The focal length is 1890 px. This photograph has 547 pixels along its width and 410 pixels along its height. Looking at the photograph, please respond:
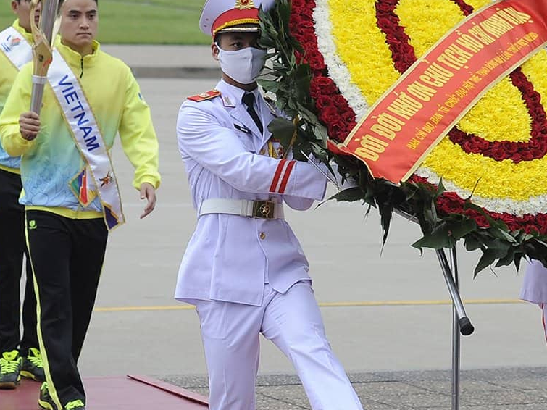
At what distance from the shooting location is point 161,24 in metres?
44.2

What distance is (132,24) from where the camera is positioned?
1722 inches

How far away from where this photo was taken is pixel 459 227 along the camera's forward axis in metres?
6.27

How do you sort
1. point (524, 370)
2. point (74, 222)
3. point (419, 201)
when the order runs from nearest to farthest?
point (419, 201), point (74, 222), point (524, 370)

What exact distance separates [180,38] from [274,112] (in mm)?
33721

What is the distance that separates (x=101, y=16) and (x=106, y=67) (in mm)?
38379

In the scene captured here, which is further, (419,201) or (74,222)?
(74,222)

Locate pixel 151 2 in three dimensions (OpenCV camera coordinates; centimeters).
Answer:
(-344, -572, 5320)

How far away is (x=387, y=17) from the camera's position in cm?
671

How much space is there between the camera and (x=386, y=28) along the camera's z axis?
6.67 meters

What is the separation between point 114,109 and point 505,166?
2710mm

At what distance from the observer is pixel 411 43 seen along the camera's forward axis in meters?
6.71

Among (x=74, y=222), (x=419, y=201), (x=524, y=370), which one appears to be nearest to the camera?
(x=419, y=201)

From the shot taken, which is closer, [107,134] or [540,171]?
[540,171]

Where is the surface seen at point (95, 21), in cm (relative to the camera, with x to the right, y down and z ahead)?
(-80, -83, 846)

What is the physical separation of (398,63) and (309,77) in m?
0.37

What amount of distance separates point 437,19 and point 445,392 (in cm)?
336

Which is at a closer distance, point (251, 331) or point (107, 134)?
point (251, 331)

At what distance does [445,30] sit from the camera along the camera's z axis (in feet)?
22.3

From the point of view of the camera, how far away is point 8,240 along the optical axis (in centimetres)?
924

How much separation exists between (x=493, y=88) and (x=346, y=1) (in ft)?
1.98

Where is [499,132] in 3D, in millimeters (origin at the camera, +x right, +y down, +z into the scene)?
(785, -254, 6619)

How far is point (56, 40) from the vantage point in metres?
8.76
